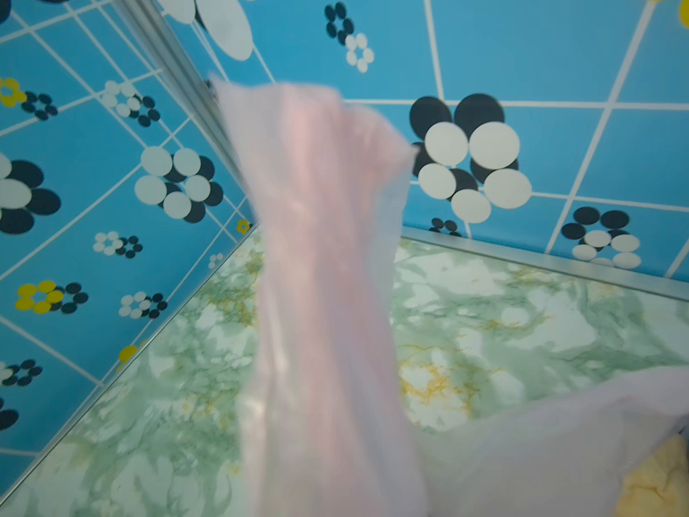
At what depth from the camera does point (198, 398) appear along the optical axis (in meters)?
0.408

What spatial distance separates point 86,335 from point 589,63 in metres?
0.737

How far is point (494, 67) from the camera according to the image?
10.22 inches

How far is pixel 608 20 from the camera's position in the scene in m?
0.194

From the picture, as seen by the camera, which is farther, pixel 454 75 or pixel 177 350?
pixel 177 350

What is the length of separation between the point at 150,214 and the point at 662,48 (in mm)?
680

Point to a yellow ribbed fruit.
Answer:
(658, 486)

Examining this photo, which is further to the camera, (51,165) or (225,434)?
(51,165)

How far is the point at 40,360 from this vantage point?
482mm

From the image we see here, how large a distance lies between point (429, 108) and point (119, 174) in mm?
491

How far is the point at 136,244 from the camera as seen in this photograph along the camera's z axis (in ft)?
1.770

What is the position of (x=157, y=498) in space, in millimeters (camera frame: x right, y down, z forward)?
(-202, 245, 345)

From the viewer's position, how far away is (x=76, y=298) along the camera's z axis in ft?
1.629

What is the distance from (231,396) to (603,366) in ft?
1.364

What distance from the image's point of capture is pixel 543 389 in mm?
262

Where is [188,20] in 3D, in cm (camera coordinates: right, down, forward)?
(-22.6, -32.7, 43.7)

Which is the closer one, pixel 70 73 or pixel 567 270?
pixel 567 270

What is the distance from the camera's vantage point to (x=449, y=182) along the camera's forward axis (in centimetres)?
38.1
